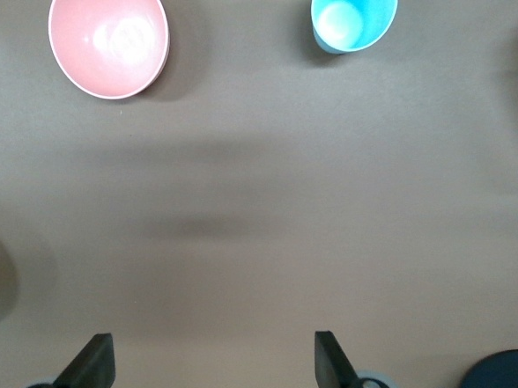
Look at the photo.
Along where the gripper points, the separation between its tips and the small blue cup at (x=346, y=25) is 10 in.
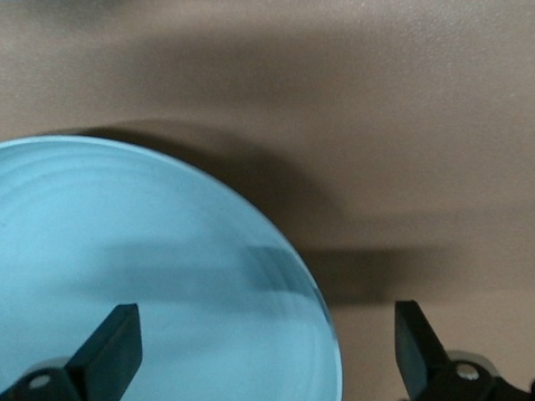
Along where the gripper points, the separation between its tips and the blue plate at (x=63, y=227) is 1 in.
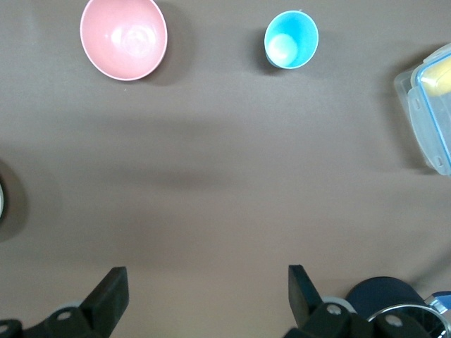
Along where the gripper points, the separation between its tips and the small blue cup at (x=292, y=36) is 13 in.
